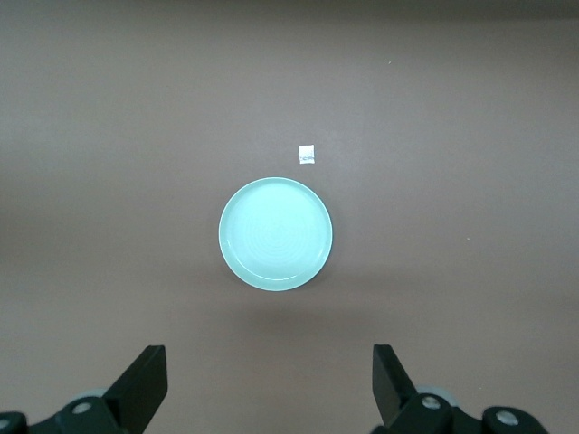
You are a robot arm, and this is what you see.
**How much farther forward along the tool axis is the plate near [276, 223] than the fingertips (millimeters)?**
414 mm.

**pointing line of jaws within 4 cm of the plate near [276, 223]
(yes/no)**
Yes.

